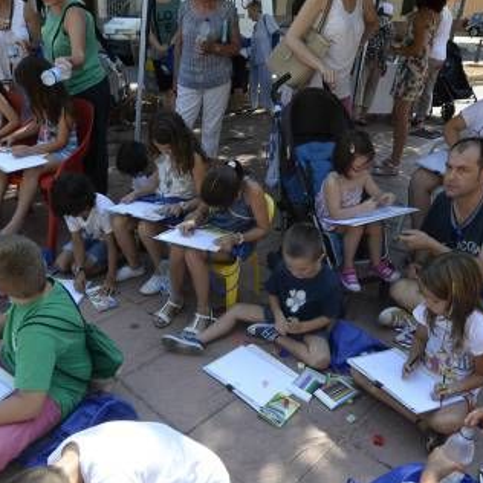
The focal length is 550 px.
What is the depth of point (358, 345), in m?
2.916
